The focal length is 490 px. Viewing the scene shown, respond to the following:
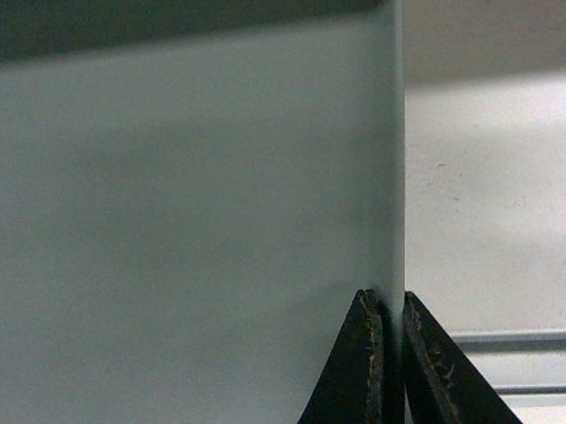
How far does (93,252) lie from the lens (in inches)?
5.04

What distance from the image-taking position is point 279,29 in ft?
0.45

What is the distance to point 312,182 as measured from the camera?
11.8 cm

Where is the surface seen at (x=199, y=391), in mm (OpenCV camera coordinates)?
(-17, 38, 109)

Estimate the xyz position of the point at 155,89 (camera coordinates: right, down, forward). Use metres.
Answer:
(-0.035, -0.034, 0.142)

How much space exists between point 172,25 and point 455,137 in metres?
0.15

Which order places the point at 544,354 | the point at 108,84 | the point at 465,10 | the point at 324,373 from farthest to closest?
the point at 465,10 > the point at 544,354 > the point at 108,84 > the point at 324,373

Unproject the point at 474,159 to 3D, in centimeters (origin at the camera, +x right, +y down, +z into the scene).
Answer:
(9.3, -2.5, 23.0)

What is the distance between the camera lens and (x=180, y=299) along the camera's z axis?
4.61 inches

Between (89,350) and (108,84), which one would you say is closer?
(89,350)

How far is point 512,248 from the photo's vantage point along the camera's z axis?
0.21m

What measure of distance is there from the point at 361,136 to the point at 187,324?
0.06 metres

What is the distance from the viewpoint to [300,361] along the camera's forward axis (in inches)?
4.22

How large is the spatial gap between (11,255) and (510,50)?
0.812 feet

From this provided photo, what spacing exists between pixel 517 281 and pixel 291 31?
0.463ft

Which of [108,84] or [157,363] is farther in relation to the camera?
[108,84]

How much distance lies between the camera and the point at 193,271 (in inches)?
4.65

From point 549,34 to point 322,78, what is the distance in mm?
194

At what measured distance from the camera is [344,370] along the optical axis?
0.250 ft

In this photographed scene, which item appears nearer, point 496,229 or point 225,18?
point 225,18

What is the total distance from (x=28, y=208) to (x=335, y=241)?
0.270ft

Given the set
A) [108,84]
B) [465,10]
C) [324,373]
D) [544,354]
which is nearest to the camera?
[324,373]

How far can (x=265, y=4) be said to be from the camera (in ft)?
0.47
